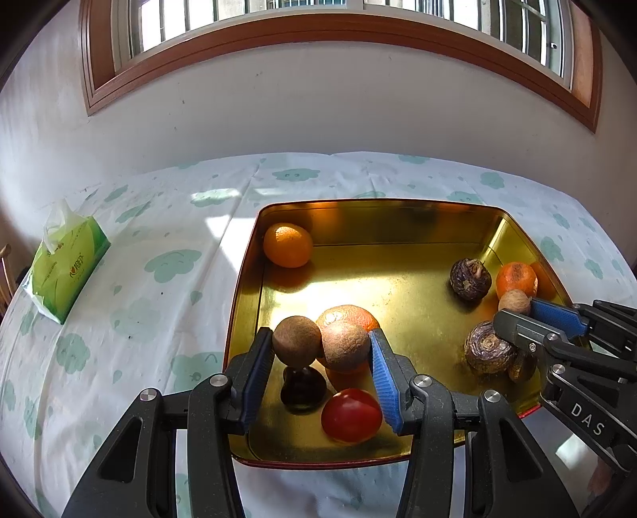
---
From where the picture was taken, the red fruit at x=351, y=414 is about 10.3 cm away.
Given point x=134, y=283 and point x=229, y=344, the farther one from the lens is point x=134, y=283.
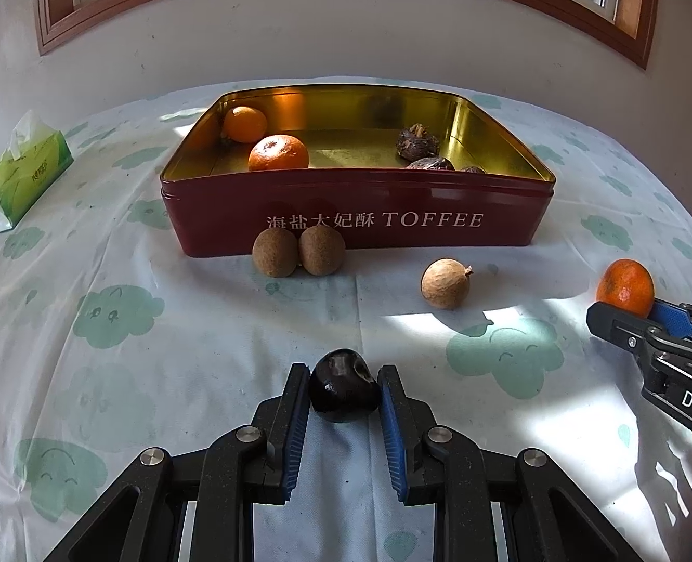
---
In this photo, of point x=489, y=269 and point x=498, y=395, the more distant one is point x=489, y=269.
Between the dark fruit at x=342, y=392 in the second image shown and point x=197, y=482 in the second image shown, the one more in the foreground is point x=197, y=482 in the second image shown.
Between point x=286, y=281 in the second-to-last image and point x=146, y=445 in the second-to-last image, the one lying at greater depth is point x=286, y=281 in the second-to-last image.
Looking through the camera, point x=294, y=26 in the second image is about 46.6 cm away.
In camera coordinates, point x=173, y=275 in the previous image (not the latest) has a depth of 20.5 cm.
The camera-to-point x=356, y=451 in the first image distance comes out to 11.0 cm.
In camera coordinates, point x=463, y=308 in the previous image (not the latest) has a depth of 17.4 cm.
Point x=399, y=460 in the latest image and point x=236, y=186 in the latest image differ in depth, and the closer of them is point x=399, y=460 in the latest image.
